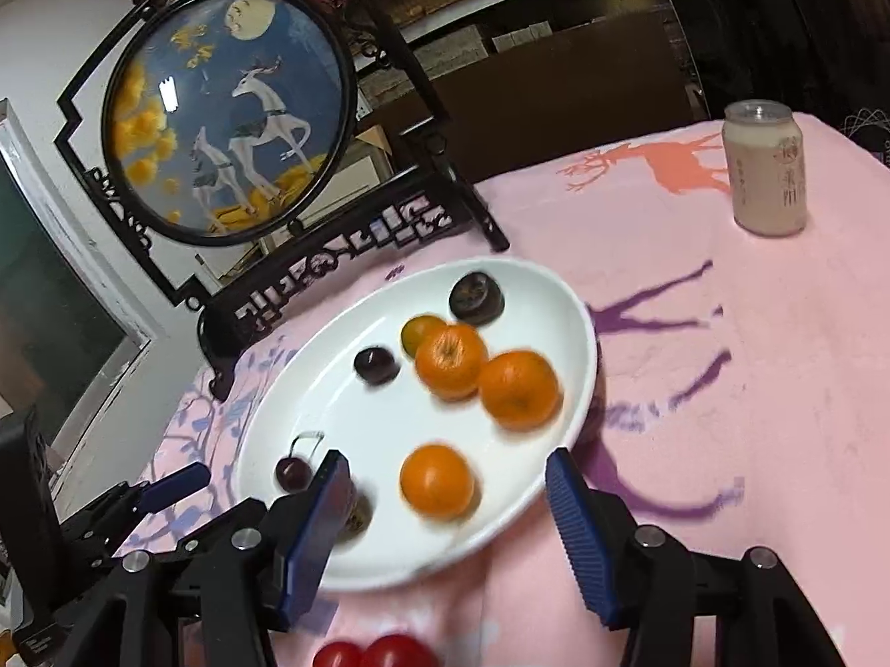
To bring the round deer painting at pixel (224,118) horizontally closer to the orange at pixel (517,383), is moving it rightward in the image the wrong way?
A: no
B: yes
A: no
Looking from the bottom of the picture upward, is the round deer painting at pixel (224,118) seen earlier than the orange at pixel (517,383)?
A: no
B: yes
A: no
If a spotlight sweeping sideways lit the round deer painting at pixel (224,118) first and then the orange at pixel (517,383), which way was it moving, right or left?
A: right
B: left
A: right
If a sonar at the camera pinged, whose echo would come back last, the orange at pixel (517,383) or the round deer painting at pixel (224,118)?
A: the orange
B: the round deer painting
B: the round deer painting
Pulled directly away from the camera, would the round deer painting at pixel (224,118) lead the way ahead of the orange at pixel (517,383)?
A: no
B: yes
B: yes
